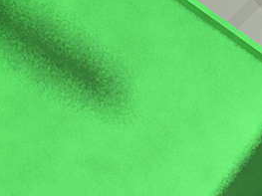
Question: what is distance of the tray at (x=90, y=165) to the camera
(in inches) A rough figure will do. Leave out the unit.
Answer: 9

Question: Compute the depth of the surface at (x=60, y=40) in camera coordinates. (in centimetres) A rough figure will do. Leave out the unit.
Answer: 22

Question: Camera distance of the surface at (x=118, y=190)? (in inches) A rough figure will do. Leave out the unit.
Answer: 9

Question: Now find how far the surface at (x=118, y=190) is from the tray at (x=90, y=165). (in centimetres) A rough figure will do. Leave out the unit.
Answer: 2

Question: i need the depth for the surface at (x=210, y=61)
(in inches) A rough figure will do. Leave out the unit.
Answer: 8

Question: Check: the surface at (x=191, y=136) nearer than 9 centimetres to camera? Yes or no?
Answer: no

